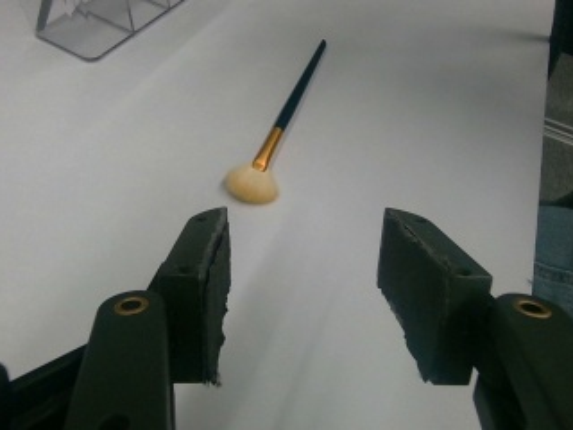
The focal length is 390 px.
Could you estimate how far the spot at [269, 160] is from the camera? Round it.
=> 23 centimetres
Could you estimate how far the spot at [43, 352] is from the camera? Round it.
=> 16 centimetres
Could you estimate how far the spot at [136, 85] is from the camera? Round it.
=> 25 centimetres
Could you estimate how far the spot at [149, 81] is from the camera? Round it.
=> 26 centimetres
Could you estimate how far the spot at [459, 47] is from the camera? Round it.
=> 32 centimetres
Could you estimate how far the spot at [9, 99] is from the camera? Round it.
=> 24 centimetres
